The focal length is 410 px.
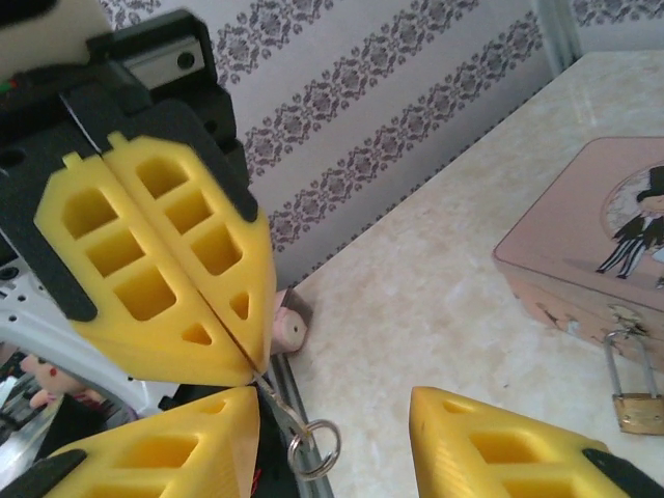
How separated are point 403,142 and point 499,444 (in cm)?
70.8

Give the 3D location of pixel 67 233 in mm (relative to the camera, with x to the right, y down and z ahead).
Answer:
(-59, -4, 91)

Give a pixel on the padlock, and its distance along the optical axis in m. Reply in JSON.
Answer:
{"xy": [635, 410], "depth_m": 0.286}

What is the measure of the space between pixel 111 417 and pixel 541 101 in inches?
36.59

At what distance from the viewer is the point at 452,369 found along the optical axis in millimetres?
417

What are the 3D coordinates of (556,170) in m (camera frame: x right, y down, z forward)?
(0.297, -0.110, 0.536)

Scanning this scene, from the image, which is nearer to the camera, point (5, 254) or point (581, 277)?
point (5, 254)

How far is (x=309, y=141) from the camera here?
0.68 metres

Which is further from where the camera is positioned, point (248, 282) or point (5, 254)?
point (5, 254)

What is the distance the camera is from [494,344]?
1.345 feet

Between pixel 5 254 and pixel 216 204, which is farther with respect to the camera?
pixel 5 254

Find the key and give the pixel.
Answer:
[296,423]

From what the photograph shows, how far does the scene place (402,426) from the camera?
0.40 metres

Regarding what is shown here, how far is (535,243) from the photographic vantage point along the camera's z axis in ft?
1.18

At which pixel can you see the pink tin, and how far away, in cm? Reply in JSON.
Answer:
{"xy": [581, 249], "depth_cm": 32.7}

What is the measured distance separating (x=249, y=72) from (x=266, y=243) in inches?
23.02

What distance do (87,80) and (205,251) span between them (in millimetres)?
57

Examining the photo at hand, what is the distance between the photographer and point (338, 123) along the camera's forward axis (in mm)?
685

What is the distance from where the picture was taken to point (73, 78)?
109 mm

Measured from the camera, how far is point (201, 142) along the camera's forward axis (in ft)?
0.35
